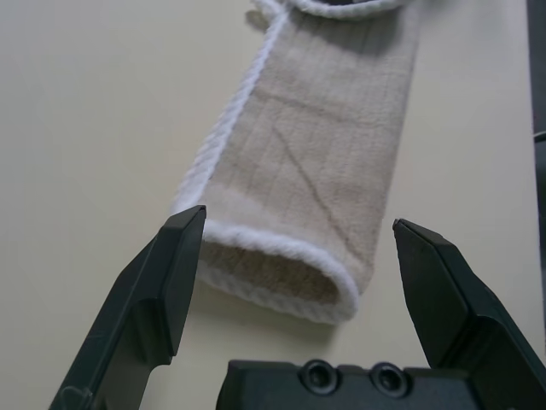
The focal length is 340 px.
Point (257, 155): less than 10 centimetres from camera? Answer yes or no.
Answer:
No.
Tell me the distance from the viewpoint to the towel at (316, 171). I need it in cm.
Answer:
20.6
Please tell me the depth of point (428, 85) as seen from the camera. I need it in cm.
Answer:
25.7
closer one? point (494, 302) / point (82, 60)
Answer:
point (494, 302)
